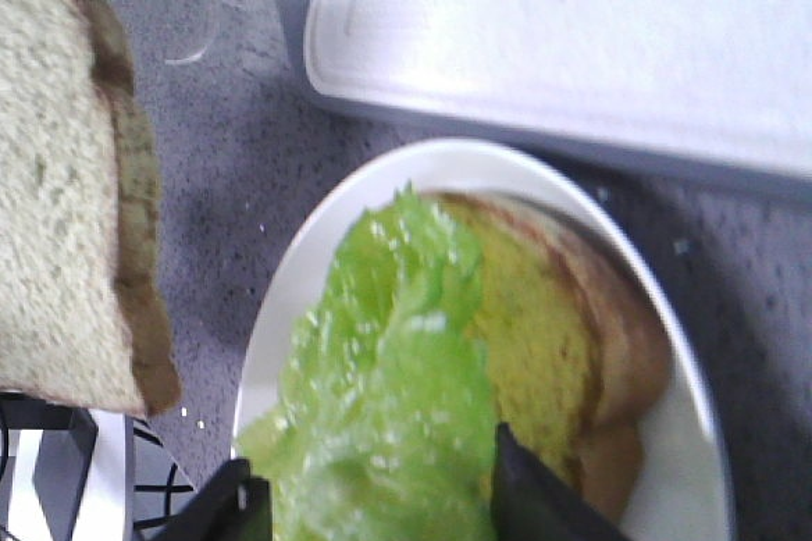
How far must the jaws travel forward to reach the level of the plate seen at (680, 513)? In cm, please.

1.6 cm

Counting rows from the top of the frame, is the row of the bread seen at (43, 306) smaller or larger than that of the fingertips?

Smaller

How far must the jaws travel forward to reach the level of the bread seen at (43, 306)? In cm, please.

10.8 cm

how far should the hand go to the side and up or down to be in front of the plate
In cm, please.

Right by 5.9 cm; down by 1.3 cm

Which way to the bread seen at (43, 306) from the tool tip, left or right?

Left

